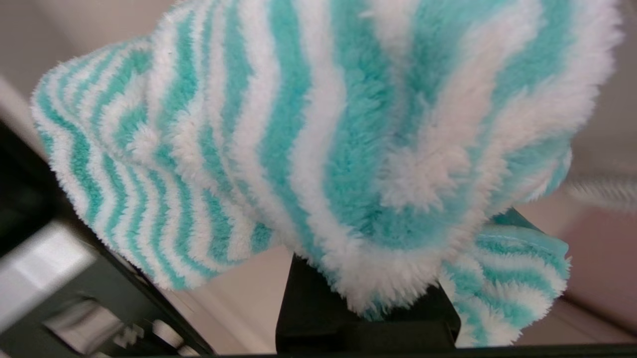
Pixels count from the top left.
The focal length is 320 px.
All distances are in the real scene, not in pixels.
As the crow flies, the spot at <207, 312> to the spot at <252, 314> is 1.9 inches.
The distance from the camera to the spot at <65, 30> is 13.2 inches.
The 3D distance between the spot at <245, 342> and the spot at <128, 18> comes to 14.9 inches.
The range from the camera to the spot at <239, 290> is 13.9 inches.
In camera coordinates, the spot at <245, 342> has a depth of 14.4 inches.
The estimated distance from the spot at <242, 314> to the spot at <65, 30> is 14.0 inches.
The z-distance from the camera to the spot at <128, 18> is 13.5 inches.
